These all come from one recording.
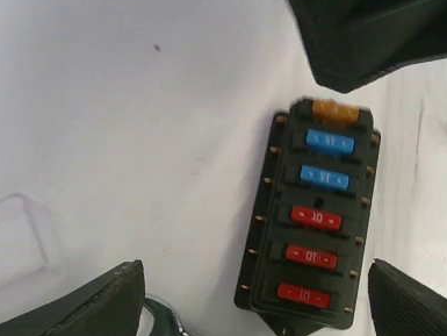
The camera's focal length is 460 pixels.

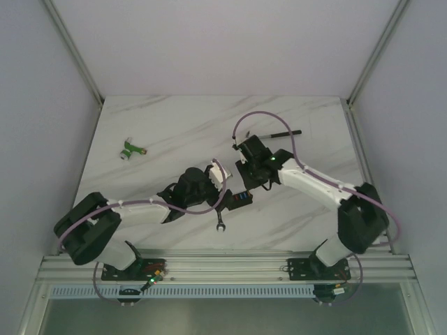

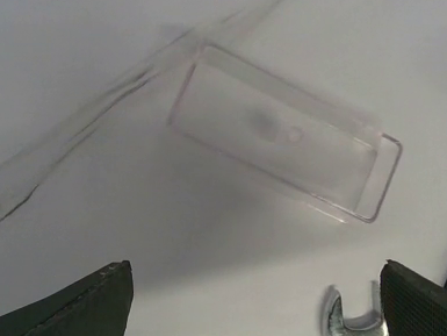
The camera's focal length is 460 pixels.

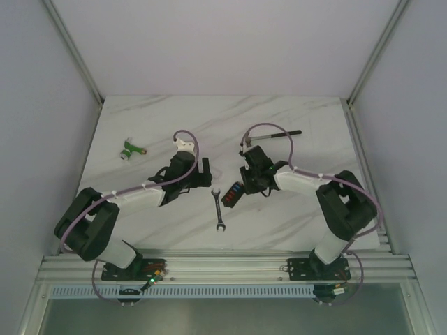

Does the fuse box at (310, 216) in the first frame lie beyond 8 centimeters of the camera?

Yes

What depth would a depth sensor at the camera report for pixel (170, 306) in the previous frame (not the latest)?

Depth: 18.6 centimeters.

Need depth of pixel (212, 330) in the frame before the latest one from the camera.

It's 18.9 centimeters away.

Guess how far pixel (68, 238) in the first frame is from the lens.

21.6 centimeters from the camera.

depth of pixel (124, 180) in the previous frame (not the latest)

It's about 18.7 centimeters away.

